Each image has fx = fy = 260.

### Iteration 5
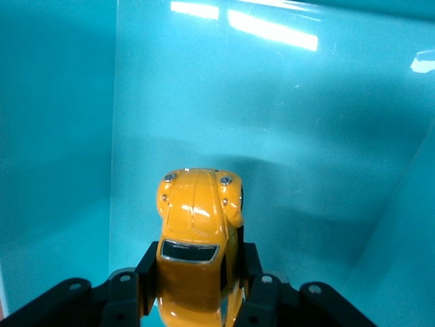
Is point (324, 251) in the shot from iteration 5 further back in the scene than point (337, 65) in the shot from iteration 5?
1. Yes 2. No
1
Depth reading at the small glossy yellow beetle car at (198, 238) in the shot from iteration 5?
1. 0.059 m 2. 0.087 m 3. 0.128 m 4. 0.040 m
3

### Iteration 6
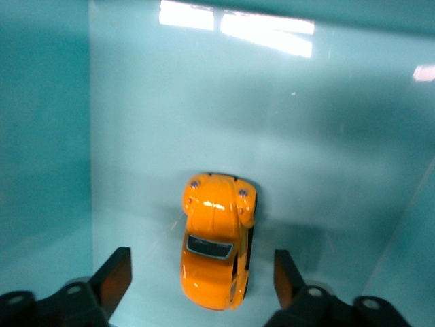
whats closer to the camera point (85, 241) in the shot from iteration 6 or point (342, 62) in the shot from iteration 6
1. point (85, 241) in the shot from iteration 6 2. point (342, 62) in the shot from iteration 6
2
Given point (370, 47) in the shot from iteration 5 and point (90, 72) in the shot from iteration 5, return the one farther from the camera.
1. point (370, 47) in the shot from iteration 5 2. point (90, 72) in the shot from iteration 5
2
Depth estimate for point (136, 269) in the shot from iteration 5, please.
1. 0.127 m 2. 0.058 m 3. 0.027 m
1
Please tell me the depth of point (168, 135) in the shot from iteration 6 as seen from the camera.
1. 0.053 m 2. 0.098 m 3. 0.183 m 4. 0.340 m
3
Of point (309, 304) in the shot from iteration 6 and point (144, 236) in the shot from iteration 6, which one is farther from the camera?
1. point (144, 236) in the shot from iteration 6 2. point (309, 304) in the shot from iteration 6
1
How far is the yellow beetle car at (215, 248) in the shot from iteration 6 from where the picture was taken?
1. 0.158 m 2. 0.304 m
1
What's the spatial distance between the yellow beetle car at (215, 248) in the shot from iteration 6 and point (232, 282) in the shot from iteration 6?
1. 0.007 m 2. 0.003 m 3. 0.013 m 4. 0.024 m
4
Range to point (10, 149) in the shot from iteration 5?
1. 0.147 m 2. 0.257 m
1
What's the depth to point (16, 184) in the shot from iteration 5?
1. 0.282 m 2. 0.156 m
2
